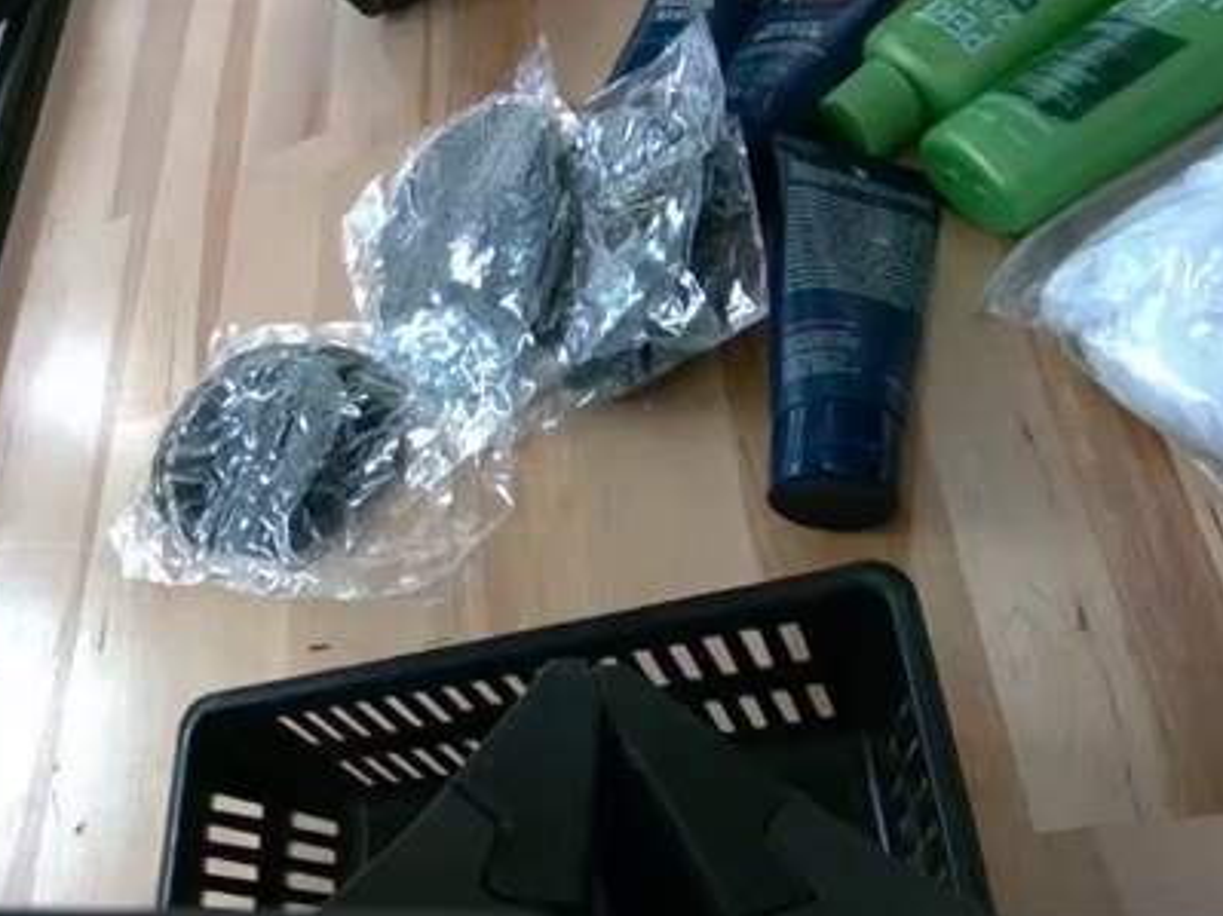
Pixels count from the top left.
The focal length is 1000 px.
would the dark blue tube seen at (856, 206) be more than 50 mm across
no

